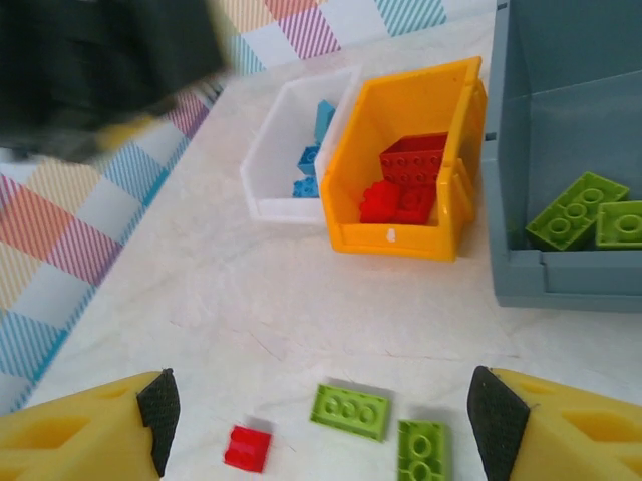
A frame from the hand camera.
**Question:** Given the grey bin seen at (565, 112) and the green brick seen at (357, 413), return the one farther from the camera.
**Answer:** the grey bin

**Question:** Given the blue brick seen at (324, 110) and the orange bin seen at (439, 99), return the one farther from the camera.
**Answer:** the blue brick

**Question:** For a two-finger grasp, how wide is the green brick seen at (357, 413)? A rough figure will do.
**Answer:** 3 centimetres

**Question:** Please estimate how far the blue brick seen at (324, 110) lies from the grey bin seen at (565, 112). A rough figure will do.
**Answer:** 26 centimetres

